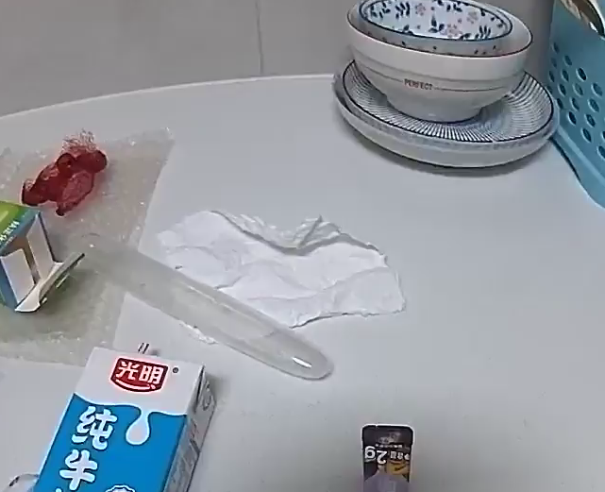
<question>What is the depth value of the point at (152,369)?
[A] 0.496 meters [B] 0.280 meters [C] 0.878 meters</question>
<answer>B</answer>
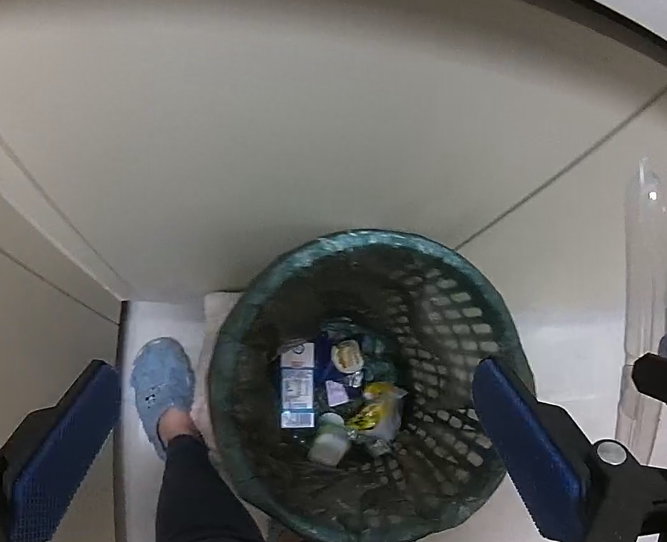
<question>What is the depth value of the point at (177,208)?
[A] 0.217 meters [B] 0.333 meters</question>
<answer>B</answer>
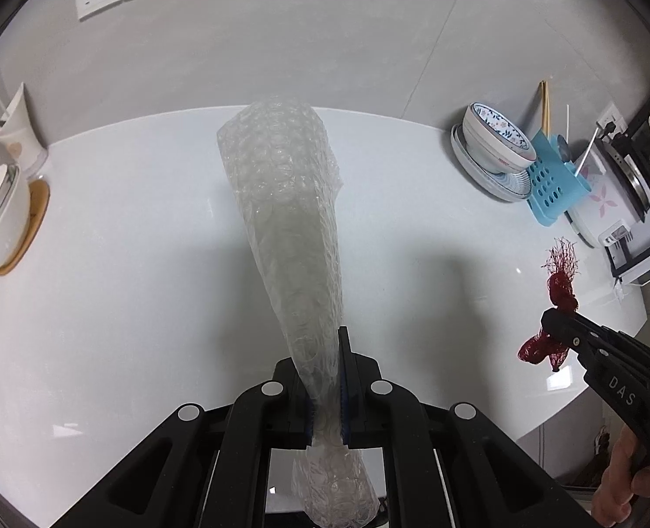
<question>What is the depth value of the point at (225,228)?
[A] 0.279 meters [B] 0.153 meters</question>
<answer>A</answer>
